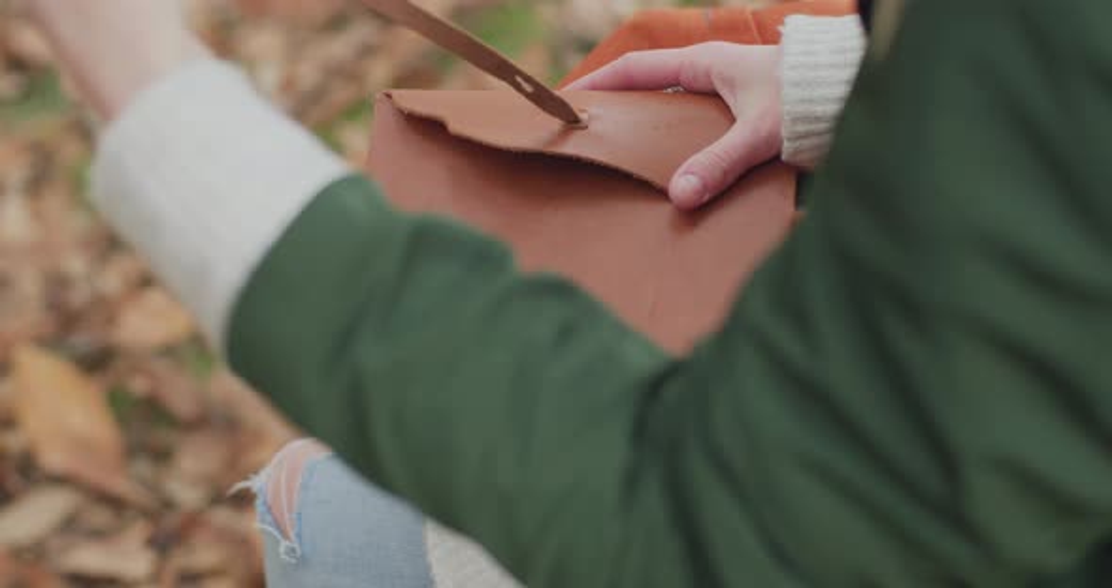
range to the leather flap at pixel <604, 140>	93 centimetres.
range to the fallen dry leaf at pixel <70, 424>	137 centimetres.
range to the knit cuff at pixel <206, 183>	71 centimetres.
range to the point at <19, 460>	136 centimetres.
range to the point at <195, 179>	71 centimetres.
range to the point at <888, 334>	65 centimetres.
